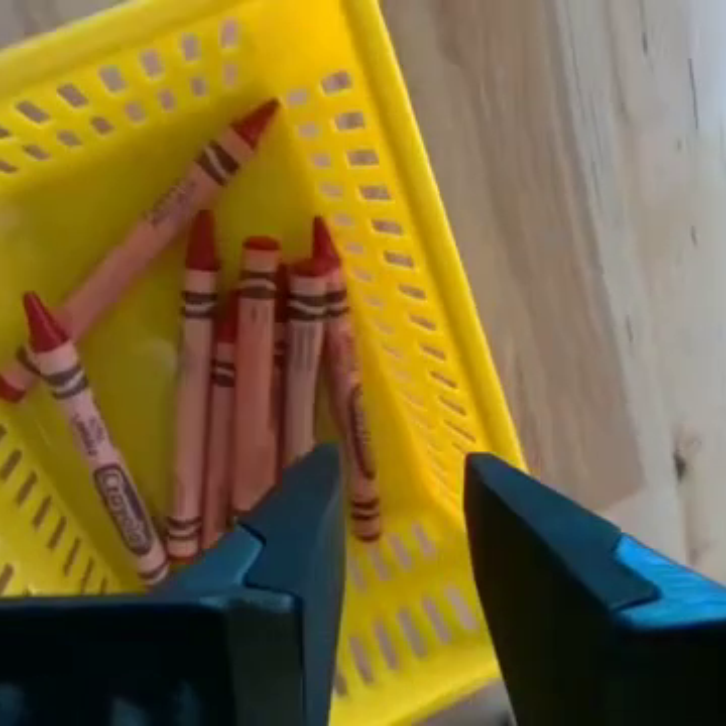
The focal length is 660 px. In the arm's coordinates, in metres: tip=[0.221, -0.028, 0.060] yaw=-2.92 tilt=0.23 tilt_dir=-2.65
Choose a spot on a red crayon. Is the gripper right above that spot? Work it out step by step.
Red crayon: pixel (339, 339)
Going straight down, the gripper lands at: (345, 364)
Gap right in the picture ≈ -0.002 m
Gap up in the picture ≈ 0.007 m
Picture right, in the arm's axes = (cos(yaw), sin(yaw)) = (cos(-2.92), sin(-2.92)) = (-0.976, -0.220)
Picture up, in the arm's axes = (-sin(yaw), cos(yaw)) = (0.220, -0.976)
Move = gap right × picture right + gap up × picture up = -0.002 × (-0.976, -0.220) + 0.007 × (0.220, -0.976) = (0.003, -0.006) m
Target = tip + move = (0.221, -0.028) + (0.003, -0.006) = (0.224, -0.034) m
Distance to move = √(0.003² + (-0.006)²) = 0.007 m
Lined up (within 0.02 m)? 0.007 < 0.02, so yes
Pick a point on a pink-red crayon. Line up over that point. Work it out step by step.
Pink-red crayon: pixel (232, 148)
Going straight down, the gripper lands at: (345, 364)
Gap right in the picture ≈ -0.026 m
Gap up in the picture ≈ 0.053 m
Picture right, in the arm's axes = (cos(yaw), sin(yaw)) = (cos(-2.92), sin(-2.92)) = (-0.976, -0.220)
Picture up, in the arm's axes = (-sin(yaw), cos(yaw)) = (0.220, -0.976)
Move = gap right × picture right + gap up × picture up = -0.026 × (-0.976, -0.220) + 0.053 × (0.220, -0.976) = (0.037, -0.046) m
Target = tip + move = (0.221, -0.028) + (0.037, -0.046) = (0.258, -0.074) m
Distance to move = √(0.037² + (-0.046)²) = 0.059 m
Lined up already (within 0.02 m)? 0.059 ≥ 0.02, so no
